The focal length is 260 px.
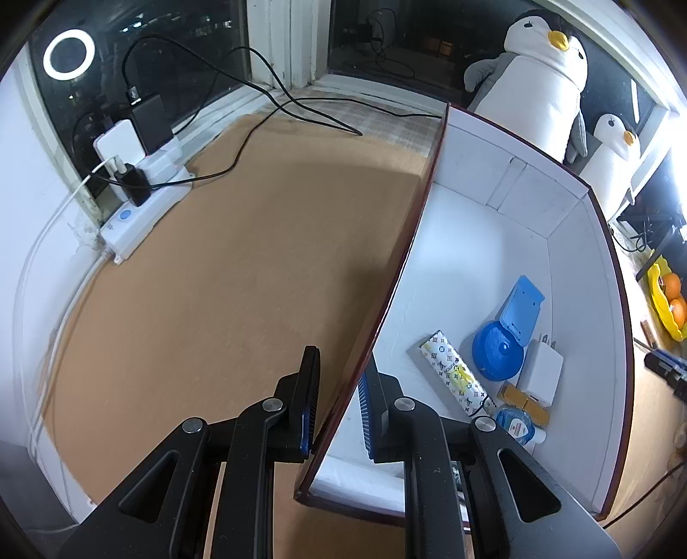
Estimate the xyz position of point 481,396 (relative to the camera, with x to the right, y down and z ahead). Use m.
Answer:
(0.104, 0.080, 0.161)

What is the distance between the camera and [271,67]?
13.91 inches

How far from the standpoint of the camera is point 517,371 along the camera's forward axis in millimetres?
169

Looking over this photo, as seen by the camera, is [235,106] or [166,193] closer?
[166,193]

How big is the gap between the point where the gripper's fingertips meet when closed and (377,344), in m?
0.064

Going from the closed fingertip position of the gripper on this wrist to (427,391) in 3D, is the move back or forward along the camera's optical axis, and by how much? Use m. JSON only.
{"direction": "forward", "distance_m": 0.042}

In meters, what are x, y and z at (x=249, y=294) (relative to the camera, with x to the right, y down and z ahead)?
(-0.071, 0.007, 0.202)

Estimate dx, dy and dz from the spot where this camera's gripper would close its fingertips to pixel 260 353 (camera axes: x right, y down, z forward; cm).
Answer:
(-5.6, 1.4, 5.0)

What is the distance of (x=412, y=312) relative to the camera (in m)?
0.201

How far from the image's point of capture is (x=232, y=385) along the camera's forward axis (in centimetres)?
16.8

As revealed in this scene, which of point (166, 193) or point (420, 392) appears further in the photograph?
point (166, 193)

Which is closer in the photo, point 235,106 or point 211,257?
point 211,257

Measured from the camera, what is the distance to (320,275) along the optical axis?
214 millimetres

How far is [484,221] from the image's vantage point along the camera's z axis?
25.9cm

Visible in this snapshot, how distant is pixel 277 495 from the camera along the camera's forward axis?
13.3 centimetres

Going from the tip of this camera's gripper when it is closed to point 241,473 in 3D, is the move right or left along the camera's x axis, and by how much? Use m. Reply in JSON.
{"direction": "left", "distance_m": 0.024}

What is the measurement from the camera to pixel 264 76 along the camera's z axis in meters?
0.367

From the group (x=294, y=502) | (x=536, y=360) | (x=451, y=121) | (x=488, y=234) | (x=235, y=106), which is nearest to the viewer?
(x=294, y=502)

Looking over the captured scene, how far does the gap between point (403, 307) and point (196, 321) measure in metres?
0.165

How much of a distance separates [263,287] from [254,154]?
192mm

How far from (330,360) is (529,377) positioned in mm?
160

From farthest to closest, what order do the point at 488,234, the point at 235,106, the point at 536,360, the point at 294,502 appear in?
the point at 235,106, the point at 488,234, the point at 536,360, the point at 294,502

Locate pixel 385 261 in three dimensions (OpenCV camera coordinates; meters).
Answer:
(0.040, -0.021, 0.224)

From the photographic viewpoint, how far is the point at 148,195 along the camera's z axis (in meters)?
0.211

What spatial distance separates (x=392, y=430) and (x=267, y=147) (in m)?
0.334

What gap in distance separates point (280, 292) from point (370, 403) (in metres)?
0.140

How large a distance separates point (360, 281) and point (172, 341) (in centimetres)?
16.1
